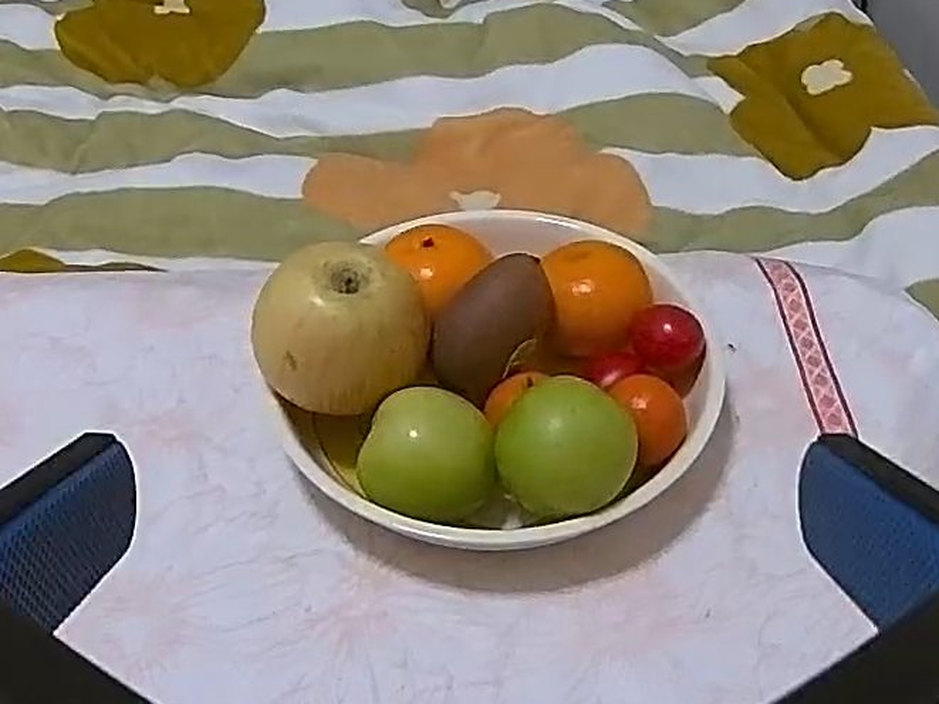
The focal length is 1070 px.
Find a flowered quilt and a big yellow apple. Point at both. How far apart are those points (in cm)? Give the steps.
Flowered quilt: at (215, 74), depth ≈ 104.5 cm
Big yellow apple: at (341, 327), depth ≈ 40.6 cm
Gap in the image plane ≈ 26.1 cm
Depth gap = 104.5 − 40.6 = 63.9 cm
Straight-line distance = √(gap in the image plane² + depth gap²) = √(26.1² + 63.9²) = 69.0 cm
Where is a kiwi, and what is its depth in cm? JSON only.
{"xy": [492, 323], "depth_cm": 43.4}
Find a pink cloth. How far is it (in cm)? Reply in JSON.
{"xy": [215, 572], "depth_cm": 40.2}
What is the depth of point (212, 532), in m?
0.418
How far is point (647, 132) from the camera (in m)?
0.921
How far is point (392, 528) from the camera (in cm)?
38.3
